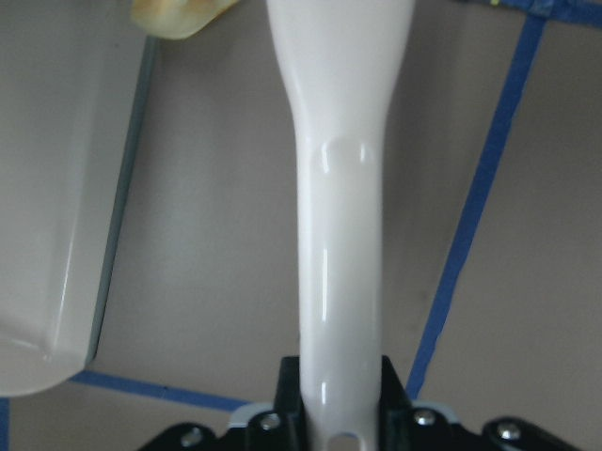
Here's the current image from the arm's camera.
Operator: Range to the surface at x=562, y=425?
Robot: I'd estimate 10.1 in.
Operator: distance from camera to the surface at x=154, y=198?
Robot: The depth is 8.9 in.
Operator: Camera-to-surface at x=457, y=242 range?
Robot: Approximately 9.0 in.
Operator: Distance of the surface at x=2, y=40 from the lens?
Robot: Its depth is about 8.2 in.
